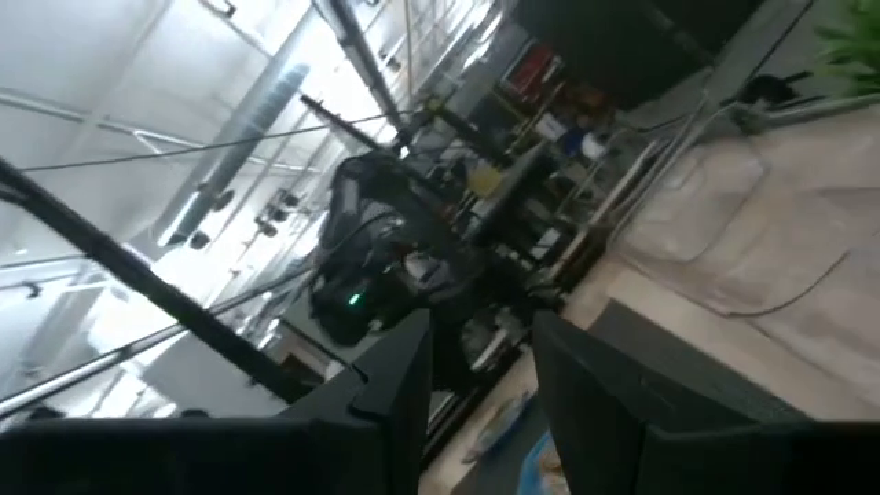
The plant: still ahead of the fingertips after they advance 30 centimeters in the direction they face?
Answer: No
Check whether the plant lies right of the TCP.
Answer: Yes
